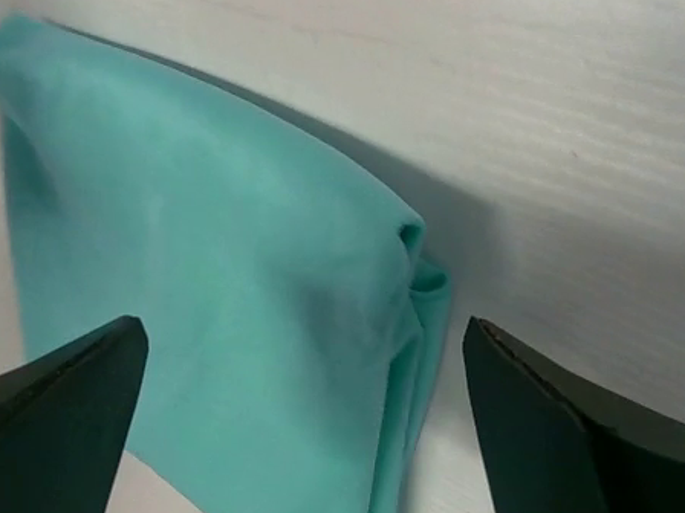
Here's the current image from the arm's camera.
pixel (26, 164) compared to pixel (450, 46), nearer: Pixel (450, 46)
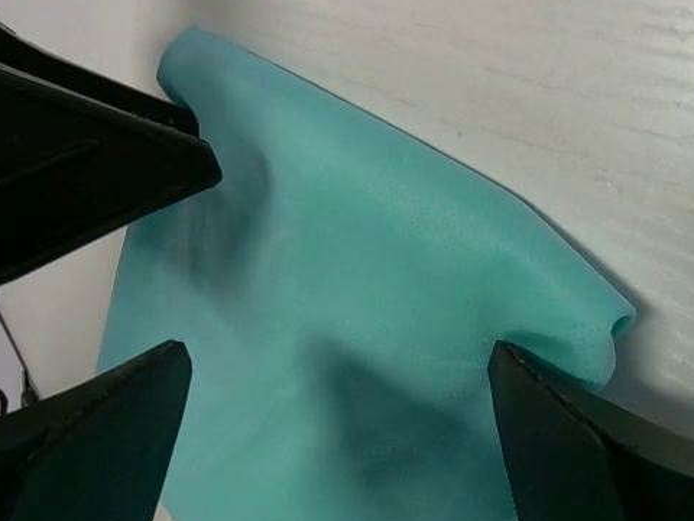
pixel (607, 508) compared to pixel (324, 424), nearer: Pixel (607, 508)
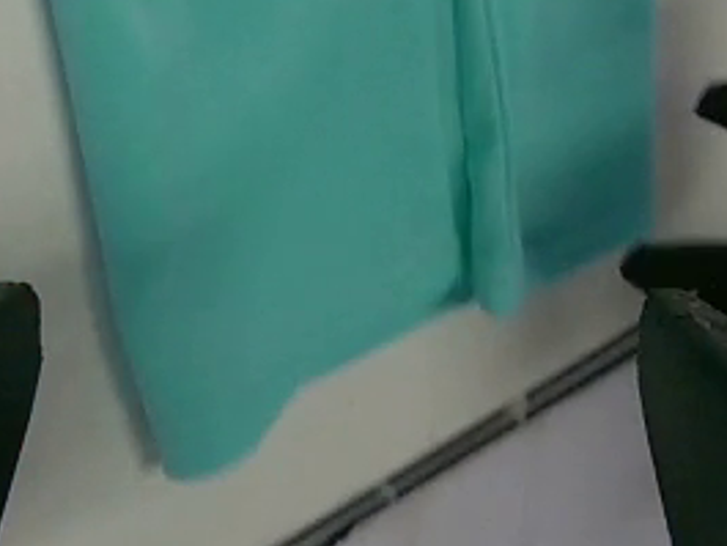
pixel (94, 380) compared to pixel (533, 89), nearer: Pixel (94, 380)
